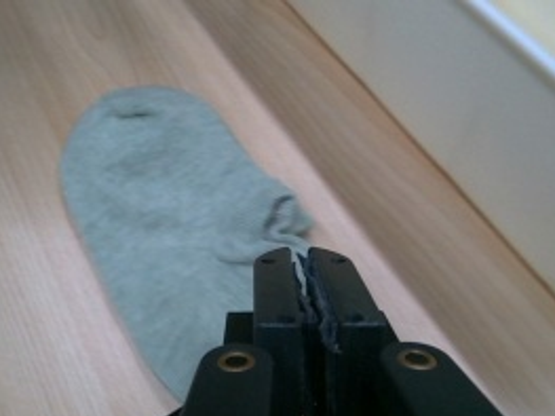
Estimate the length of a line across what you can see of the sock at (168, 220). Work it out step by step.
Physical size ≈ 8.2 cm
Edges: (103, 284), (241, 151)
Size in the image = √((241 - 103)² + (284 - 151)²) = 192 px
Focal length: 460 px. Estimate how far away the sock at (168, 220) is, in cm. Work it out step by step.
Depth = focal length · physical size / size in the image = 460 · 8.2 / 192 = 19.6 cm
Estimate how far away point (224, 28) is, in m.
0.232
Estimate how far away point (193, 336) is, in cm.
17.5
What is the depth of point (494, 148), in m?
0.152
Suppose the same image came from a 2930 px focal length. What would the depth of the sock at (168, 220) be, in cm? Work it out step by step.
Depth = focal length · physical size / size in the image = 2930 · 8.2 / 192 = 125.1 cm
